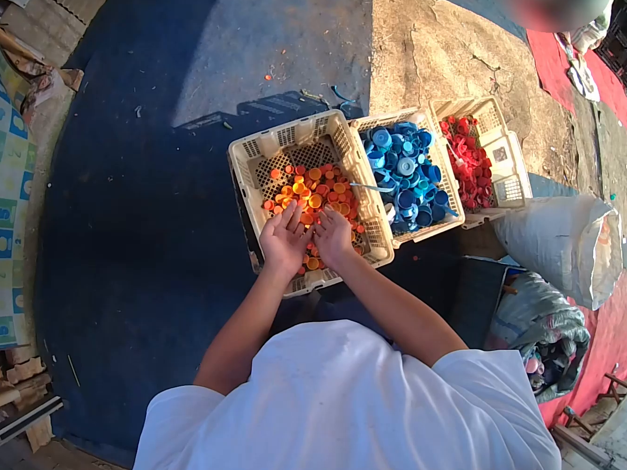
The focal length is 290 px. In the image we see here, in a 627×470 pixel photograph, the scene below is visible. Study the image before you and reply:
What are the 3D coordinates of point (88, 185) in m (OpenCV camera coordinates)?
(-1.414, -0.306, 1.380)

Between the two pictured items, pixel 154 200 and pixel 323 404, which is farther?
pixel 154 200

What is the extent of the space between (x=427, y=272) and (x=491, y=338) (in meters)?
0.628

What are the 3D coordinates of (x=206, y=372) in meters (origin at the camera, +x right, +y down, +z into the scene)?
(-0.164, 0.217, 0.391)

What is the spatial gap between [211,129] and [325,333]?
137.4 cm

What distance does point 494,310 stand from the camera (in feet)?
3.728

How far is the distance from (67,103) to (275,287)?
6.536 ft

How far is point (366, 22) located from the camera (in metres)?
1.521

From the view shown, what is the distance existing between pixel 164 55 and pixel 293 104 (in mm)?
931

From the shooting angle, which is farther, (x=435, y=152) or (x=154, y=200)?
(x=154, y=200)

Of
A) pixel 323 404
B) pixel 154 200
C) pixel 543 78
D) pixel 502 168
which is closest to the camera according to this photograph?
pixel 323 404

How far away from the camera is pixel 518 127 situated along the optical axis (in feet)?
5.331

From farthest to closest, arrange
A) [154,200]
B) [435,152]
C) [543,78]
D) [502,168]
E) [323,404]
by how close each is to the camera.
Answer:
1. [543,78]
2. [154,200]
3. [502,168]
4. [435,152]
5. [323,404]

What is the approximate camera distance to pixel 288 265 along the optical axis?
0.549m

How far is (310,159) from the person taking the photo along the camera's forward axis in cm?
95.4

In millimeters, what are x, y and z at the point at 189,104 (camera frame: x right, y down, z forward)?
(-689, -738, 1389)

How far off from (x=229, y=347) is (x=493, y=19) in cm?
309.9

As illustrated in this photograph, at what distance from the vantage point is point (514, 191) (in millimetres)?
989

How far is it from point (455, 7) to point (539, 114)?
1119mm

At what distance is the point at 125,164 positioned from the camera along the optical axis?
1386mm

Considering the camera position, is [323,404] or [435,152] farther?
[435,152]

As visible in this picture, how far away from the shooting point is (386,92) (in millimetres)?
1501

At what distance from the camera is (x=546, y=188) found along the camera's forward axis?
63.59 inches
